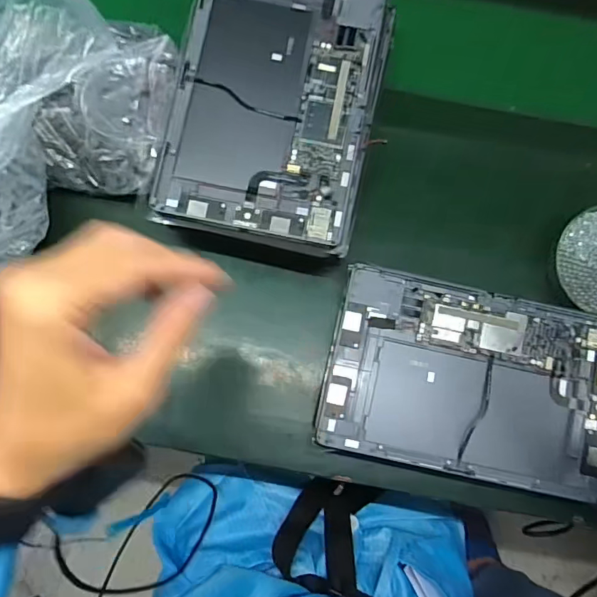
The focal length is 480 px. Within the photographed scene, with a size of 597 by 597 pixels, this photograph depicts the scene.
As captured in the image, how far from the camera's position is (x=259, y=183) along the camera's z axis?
45.0 centimetres

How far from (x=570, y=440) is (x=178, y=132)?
461mm

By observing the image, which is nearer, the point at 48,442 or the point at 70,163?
the point at 48,442

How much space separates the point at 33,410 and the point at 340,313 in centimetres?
29.0

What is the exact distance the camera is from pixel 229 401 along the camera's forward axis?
457 millimetres

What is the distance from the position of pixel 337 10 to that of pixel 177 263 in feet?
1.18

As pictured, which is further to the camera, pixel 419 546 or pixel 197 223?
pixel 419 546

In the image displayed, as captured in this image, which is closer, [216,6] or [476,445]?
[476,445]

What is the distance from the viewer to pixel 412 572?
48.8 centimetres

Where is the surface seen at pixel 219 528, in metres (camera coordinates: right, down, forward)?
(-0.098, 0.284, 0.551)

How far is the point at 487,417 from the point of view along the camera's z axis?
425 millimetres

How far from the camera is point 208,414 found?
45.3cm

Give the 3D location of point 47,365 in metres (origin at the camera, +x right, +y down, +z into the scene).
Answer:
(-0.110, 0.030, 0.208)

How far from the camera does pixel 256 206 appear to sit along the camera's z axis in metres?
0.44

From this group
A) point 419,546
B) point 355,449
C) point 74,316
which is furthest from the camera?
point 419,546

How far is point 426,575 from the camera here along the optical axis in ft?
1.58

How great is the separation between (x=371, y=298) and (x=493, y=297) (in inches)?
4.67

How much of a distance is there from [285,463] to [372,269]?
0.20 metres

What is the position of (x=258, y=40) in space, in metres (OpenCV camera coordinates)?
(-0.037, -0.233, 0.484)

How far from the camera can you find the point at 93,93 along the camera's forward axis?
470mm

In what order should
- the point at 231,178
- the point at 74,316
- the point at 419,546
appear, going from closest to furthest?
1. the point at 74,316
2. the point at 231,178
3. the point at 419,546

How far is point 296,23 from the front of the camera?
1.590 ft

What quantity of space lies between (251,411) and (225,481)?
18.4 centimetres
